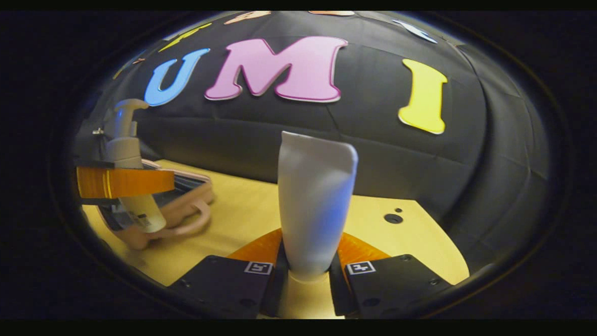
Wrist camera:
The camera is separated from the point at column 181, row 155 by 51.7 centimetres.
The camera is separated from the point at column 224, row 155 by 48.7 centimetres.
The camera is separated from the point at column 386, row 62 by 30.2 centimetres.
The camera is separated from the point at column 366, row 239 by 28.9 centimetres.
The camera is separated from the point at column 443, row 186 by 42.5 centimetres.
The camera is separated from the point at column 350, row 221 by 35.7 centimetres.
